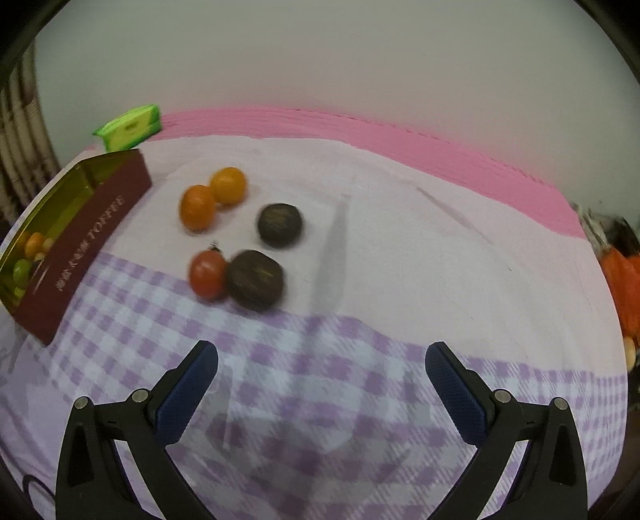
Query: How far away from the viewer does the red tomato near x=207, y=275 sit? Roughly is fine.
Result: 0.14 metres
Query: From point x=303, y=481, how far is the red tomato near x=207, y=275? Roughly is fine.
Result: 0.13 metres
Query: Report the depth difference of point x=513, y=145 with respect to point x=522, y=262. Roughly is fine.
Result: 0.11 metres
Query: So how far away from us is point x=303, y=481 in this picture? Roughly is fine.
Result: 0.09 metres
Query: Point x=155, y=262 and point x=467, y=181: which is further from the camera?
Result: Point x=467, y=181
Query: Judging from the image, how far is point x=522, y=262 from point x=250, y=288? Roughly is fine.
Result: 0.27 metres
Query: Let me know the depth of point x=307, y=290. Roughly is fine.
Result: 0.17 metres
Query: Is point x=250, y=288 at less than 0.08 metres from the camera?
Result: No
